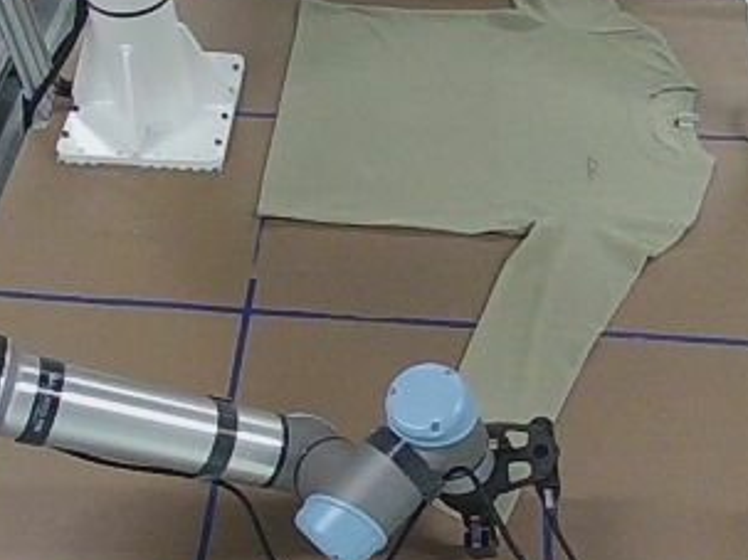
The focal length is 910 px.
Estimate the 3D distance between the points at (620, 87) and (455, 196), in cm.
38.5
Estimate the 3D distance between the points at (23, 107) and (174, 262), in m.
0.398
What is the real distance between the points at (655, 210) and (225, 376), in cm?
68.2
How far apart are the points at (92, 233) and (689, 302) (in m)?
0.861
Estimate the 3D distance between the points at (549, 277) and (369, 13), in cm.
65.8
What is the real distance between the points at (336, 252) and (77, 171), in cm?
43.6
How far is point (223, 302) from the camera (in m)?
1.264
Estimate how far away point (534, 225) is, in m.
1.320
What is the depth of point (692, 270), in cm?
130.2
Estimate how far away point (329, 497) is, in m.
0.792
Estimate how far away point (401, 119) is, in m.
1.475
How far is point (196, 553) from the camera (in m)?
1.054
